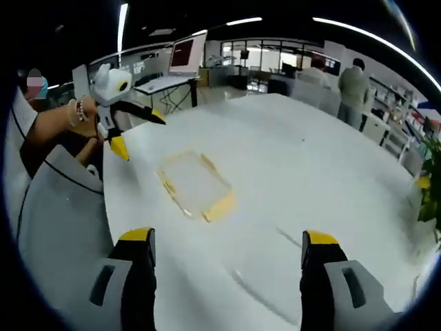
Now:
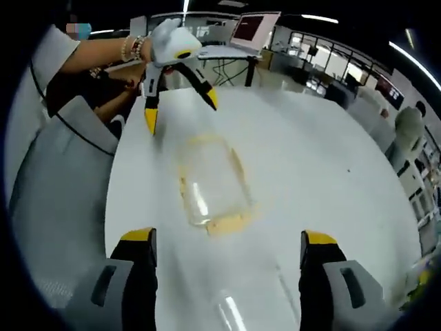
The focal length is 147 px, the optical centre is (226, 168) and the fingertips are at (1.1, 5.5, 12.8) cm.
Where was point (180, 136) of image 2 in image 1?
[153, 158]
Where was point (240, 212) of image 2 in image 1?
[225, 196]
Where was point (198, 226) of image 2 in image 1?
[194, 217]
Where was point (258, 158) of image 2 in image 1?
[224, 155]
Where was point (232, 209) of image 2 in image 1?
[217, 196]
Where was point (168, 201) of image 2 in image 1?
[163, 207]
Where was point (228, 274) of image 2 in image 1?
[230, 250]
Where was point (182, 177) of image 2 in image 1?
[168, 185]
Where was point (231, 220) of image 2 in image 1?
[219, 204]
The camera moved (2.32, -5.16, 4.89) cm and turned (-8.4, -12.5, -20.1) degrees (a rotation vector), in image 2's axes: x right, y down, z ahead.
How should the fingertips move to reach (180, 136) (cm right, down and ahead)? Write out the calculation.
In image 1: (153, 158)
Lens distortion: too large to triangulate
Estimated depth ≈ 31.6 cm
Right of the camera ≈ -10.2 cm
Down from the camera ≈ -7.3 cm
From the fingertips = (right, down, depth) - fingertips = (-10.2, -7.3, 31.6) - (1.1, 5.5, 12.8) = (-11.3, -12.8, 18.8) cm
Between the fingers? no
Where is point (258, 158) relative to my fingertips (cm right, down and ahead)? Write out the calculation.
In image 1: (224, 155)
Lens distortion: small
With the camera's turn undone = (224, 155) rotated by (8.4, 12.5, 20.1) degrees = (265, 138)
Disparity in y = 138 - 158 = -20 px
Pixels from centre = 138 - 168 = -30 px
Depth = (focal length × move down - pixels from centre × move ahead) / disparity = (147 × (-5.16) - (-30) × 4.89) / (-20) = (-758.52 - (-146.7)) / (-20) = -611.82 / (-20) = 30.6 cm
Right of the camera ≈ 7.0 cm
Down from the camera ≈ -2.2 cm
From the fingertips = (right, down, depth) - fingertips = (7.0, -2.2, 30.6) - (1.1, 5.5, 12.8) = (5.9, -7.7, 17.8) cm
Between the fingers? no
